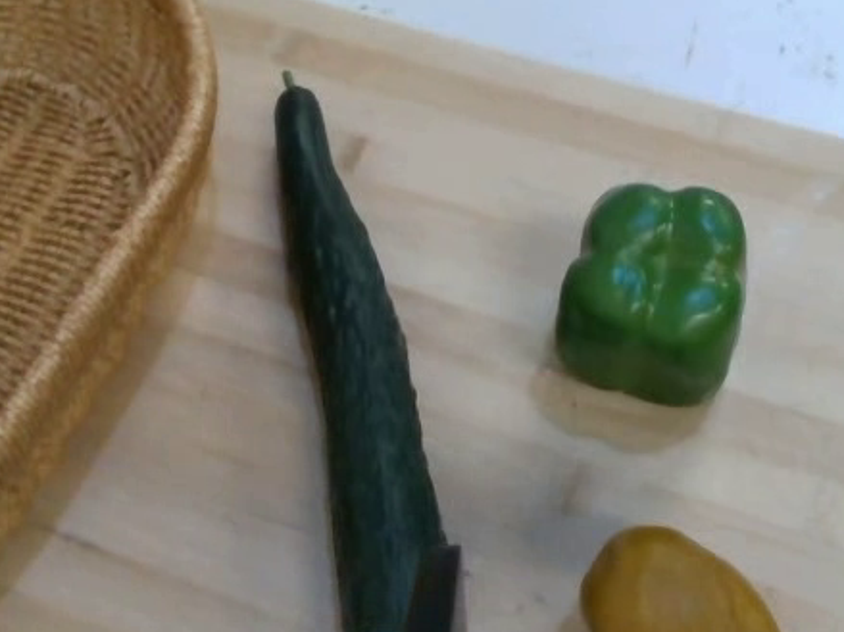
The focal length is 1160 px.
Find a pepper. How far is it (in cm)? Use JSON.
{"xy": [654, 291], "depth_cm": 37.9}
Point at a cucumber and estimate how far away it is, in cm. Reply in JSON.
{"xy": [358, 377], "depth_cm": 41.0}
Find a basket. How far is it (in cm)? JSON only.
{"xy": [2, 241], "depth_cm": 47.9}
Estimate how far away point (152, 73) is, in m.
0.50
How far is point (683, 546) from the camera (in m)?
0.36
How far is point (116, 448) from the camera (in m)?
0.44
